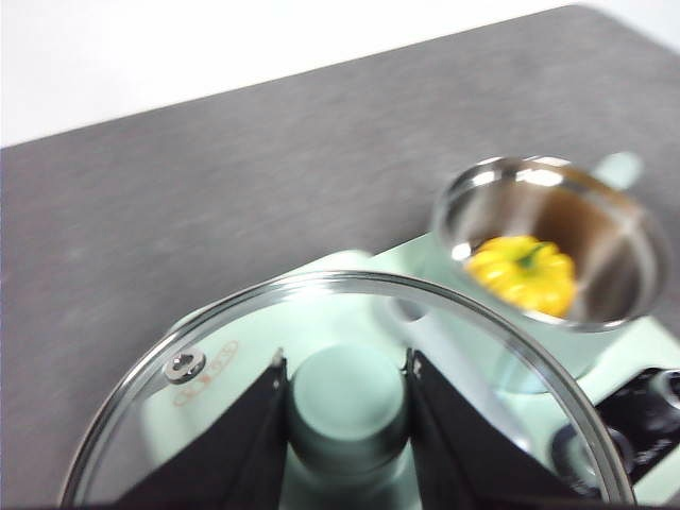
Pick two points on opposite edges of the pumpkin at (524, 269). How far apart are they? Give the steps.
Real span ≈ 7.6 cm
Endpoints: (483, 245), (573, 299)
Apparent span = √((573 − 483)² + (299 − 245)²) = 105 px
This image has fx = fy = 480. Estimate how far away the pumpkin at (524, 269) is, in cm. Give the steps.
Depth = focal length × real span ÷ apparent span = 480 × 7.6 ÷ 105 = 34.7 cm
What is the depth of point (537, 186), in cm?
38.9
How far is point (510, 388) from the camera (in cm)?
17.0
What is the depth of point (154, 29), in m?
0.551
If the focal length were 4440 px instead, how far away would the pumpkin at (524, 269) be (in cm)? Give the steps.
Depth = focal length × real span ÷ apparent span = 4440 × 7.6 ÷ 105 = 321.4 cm
